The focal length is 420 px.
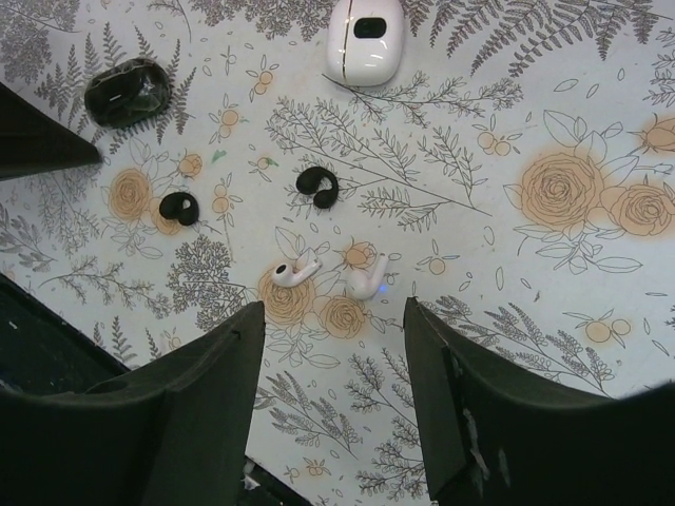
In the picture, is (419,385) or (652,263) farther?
(652,263)

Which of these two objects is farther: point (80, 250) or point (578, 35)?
point (80, 250)

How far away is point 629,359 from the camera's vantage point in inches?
8.27

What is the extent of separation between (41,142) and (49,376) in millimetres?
183

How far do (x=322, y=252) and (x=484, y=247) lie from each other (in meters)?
0.10

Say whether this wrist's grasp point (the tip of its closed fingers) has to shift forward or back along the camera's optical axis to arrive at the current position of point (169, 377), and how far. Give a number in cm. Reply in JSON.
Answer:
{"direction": "back", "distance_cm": 7.0}

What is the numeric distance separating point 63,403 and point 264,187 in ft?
0.80

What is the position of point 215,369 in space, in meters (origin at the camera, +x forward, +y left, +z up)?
(0.090, 0.027, -0.024)

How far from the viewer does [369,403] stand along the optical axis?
0.25m

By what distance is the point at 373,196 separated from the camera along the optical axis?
25.3 centimetres

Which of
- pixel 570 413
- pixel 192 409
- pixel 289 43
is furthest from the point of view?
pixel 289 43

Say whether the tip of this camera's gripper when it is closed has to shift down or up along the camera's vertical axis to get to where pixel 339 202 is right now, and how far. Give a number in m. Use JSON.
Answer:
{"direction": "up", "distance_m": 0.053}

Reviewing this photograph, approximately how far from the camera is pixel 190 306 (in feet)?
0.95

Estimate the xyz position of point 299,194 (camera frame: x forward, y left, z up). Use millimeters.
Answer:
(268, 25, 41)

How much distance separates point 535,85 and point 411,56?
0.07 metres

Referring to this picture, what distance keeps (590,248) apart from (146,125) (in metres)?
0.30

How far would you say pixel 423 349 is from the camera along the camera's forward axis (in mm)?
116

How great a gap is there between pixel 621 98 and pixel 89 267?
0.37 m

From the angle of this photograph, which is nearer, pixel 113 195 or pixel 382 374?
pixel 382 374

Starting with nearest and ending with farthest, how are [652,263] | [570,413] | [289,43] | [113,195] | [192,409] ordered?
[570,413] < [192,409] < [652,263] < [289,43] < [113,195]

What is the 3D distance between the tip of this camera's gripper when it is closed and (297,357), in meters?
0.13

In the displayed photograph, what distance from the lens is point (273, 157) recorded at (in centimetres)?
27.4

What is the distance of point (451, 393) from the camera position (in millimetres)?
87

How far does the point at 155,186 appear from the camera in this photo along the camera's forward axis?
302mm

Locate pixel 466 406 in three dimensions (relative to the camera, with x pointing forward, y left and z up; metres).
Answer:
(0.077, -0.024, -0.028)

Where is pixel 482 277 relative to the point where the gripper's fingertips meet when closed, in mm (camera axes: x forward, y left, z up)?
(84, -83, 8)

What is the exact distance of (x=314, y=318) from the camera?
262 millimetres
